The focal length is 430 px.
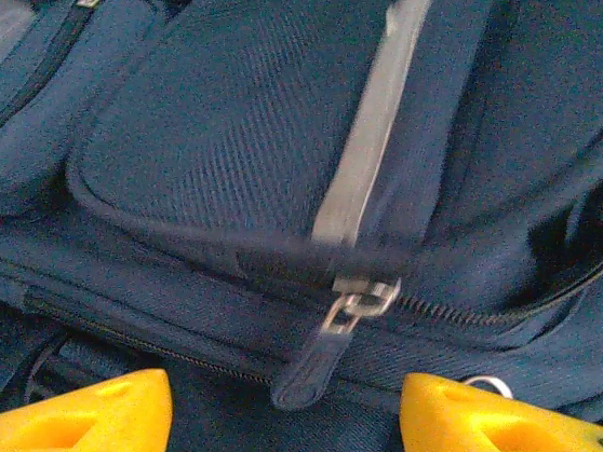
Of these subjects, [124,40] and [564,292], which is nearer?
[564,292]

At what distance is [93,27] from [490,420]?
0.666ft

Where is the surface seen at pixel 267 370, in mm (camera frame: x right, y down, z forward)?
(-9, 39, 113)

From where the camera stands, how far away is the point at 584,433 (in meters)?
0.067

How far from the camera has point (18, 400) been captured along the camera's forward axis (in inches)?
5.49

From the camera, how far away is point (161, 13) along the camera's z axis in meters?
0.186

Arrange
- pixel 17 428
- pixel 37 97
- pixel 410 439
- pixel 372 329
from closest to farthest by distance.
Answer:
1. pixel 17 428
2. pixel 410 439
3. pixel 372 329
4. pixel 37 97

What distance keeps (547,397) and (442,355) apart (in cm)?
2.8

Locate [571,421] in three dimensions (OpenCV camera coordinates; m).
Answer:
(0.045, 0.032, 0.070)

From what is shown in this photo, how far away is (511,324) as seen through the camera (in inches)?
4.21

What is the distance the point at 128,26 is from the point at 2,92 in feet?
0.192

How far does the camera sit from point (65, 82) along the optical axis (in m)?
0.168

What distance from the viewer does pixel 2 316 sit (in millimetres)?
147

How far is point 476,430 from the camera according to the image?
6.7 centimetres

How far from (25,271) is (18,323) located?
2.4 centimetres

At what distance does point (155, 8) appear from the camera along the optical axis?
0.614 ft

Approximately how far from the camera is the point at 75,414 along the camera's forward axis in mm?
69

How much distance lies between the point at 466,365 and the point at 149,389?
0.075m

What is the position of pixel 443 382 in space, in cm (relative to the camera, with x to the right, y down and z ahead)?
(2.8, 3.1, 8.5)

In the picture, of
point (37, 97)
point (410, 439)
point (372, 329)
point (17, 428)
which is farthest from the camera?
point (37, 97)

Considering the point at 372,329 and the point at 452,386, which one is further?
the point at 372,329

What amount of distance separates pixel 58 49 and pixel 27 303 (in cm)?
11.2

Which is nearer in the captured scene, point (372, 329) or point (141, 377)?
point (141, 377)
